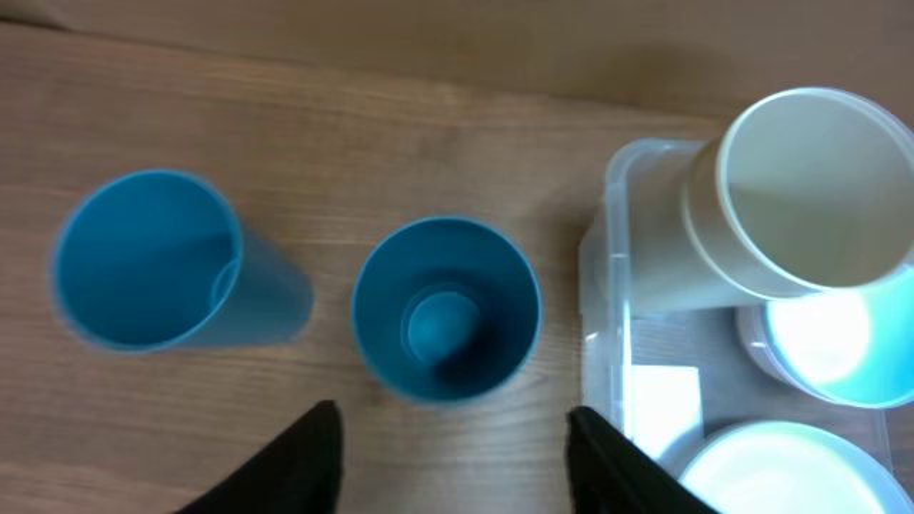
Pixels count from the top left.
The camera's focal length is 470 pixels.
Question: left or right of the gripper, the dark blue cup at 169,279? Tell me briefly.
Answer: Left!

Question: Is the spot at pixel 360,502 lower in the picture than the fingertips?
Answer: Yes.

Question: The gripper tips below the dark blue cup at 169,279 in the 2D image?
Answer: Yes.

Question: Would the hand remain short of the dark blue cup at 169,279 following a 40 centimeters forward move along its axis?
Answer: No

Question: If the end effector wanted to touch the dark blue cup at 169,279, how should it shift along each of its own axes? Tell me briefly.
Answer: Shift 18.9 centimeters left, 7.3 centimeters down and 19.4 centimeters forward.

